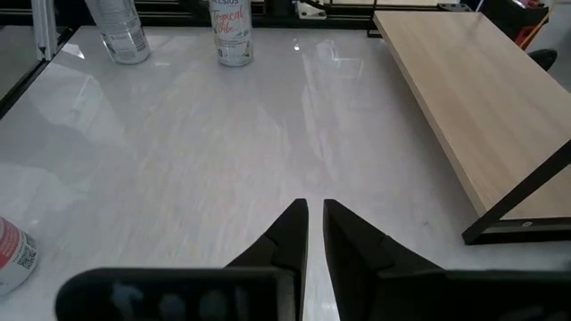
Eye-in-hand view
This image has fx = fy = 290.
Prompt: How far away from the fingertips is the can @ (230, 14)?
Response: Approx. 14.1 inches

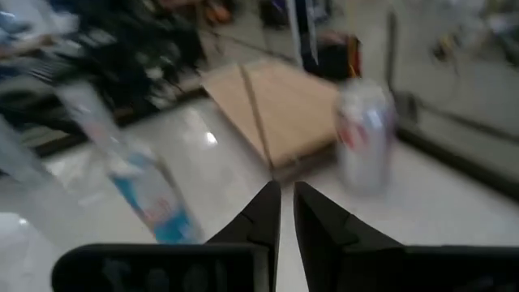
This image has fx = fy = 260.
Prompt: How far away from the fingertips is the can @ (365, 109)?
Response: Approx. 8.1 inches

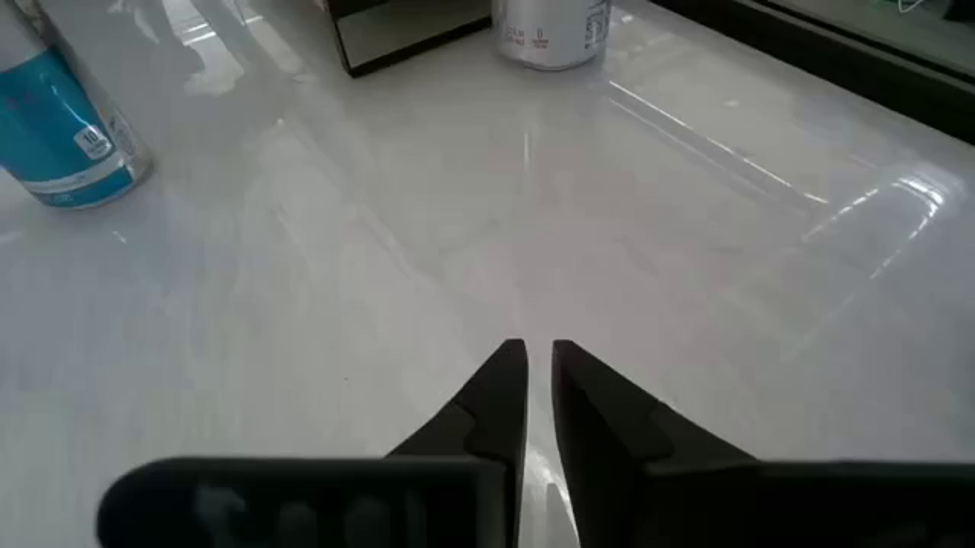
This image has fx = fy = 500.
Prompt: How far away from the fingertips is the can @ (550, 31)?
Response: Approx. 8.5 inches

